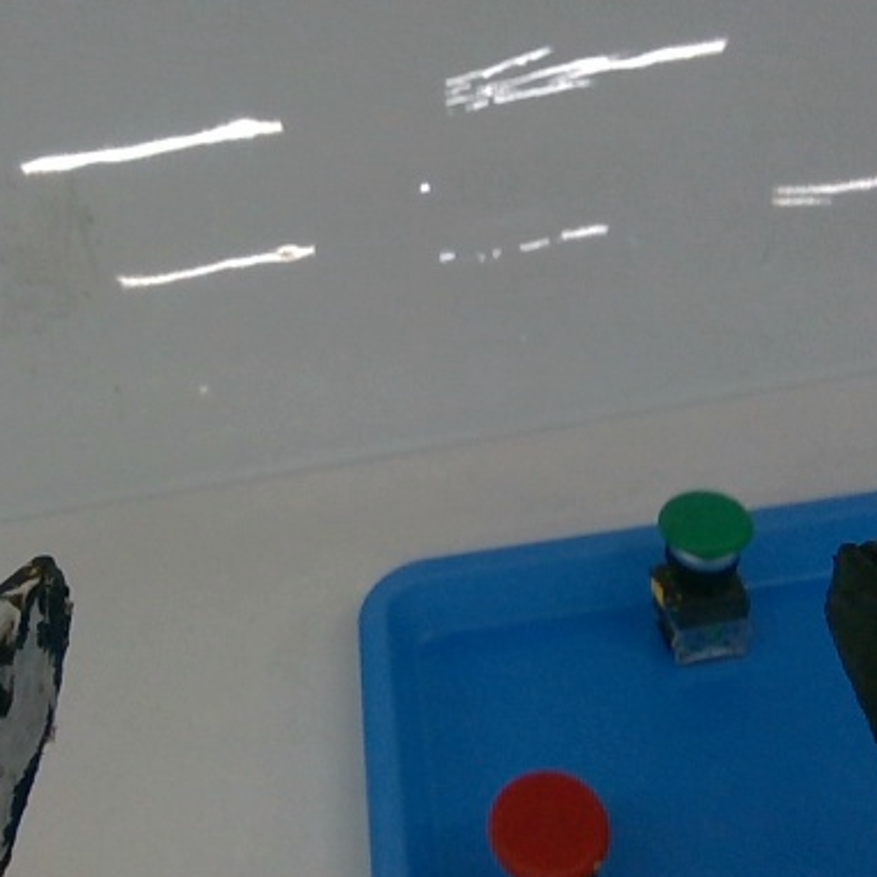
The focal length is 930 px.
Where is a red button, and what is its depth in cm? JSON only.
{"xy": [551, 827], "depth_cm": 29.4}
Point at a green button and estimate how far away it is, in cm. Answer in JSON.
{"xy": [703, 525], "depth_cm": 38.9}
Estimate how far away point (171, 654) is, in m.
0.478
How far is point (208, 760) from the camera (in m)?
0.420
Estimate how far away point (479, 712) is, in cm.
41.5
